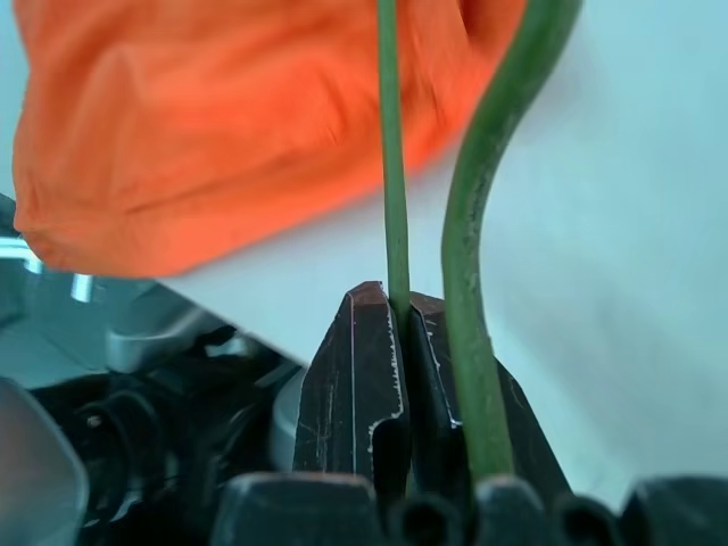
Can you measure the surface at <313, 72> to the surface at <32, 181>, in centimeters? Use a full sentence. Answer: The direct distance between the surface at <313, 72> and the surface at <32, 181> works out to 22.9 cm.
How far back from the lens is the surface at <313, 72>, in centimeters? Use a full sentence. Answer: Along the camera's viewing axis, the surface at <313, 72> is 17.6 cm out.
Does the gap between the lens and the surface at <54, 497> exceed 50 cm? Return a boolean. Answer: False
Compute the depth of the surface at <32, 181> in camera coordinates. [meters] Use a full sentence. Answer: Measured from the camera, the surface at <32, 181> is 0.292 m away.
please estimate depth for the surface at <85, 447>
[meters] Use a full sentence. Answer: The estimated depth of the surface at <85, 447> from the camera is 0.256 m.
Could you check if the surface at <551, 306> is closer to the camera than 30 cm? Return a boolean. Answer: True
